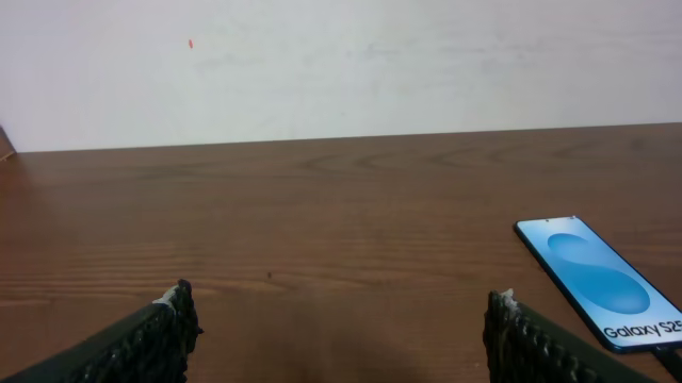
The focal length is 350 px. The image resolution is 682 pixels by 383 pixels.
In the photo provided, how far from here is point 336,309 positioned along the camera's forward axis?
0.30m

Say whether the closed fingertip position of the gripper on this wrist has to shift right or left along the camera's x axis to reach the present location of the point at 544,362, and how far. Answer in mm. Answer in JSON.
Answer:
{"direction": "right", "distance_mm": 43}

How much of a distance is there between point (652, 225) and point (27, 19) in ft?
2.85

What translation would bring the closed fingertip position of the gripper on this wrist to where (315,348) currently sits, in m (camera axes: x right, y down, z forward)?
(-0.020, 0.088, 0.172)

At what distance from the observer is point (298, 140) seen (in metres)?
0.61

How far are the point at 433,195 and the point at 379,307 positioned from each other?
7.77 inches

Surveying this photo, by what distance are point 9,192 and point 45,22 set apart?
25.4 cm

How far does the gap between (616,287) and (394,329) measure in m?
0.20

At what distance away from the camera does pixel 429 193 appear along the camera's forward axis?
1.481ft

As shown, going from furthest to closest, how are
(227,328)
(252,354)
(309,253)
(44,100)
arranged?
(44,100)
(309,253)
(227,328)
(252,354)

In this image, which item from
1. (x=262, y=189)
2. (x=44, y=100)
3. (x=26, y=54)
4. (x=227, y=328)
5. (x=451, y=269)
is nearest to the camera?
(x=227, y=328)

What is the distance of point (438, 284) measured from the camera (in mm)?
319

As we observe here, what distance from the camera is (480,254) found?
350 millimetres

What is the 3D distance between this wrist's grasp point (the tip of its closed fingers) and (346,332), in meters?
0.20

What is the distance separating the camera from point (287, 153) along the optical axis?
1.859 feet

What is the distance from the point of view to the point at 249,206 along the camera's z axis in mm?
438

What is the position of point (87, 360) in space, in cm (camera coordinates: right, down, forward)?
(-4.5, 3.0, 6.1)

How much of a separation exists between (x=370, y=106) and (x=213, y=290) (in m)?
0.40

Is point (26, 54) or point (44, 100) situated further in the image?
point (44, 100)

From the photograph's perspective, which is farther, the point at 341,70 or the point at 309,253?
the point at 341,70

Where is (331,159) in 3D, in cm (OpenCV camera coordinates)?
(-1.8, -5.2, 54.6)

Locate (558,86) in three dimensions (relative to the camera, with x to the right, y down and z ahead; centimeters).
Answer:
(36.9, -18.1, 58.9)

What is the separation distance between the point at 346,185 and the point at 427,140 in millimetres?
201

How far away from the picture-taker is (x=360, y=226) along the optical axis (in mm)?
398

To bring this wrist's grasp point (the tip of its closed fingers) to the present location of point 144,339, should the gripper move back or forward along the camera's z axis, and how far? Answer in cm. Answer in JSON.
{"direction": "back", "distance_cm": 1.9}

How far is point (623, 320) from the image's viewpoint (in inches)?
10.64

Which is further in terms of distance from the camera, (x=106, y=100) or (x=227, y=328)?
(x=106, y=100)
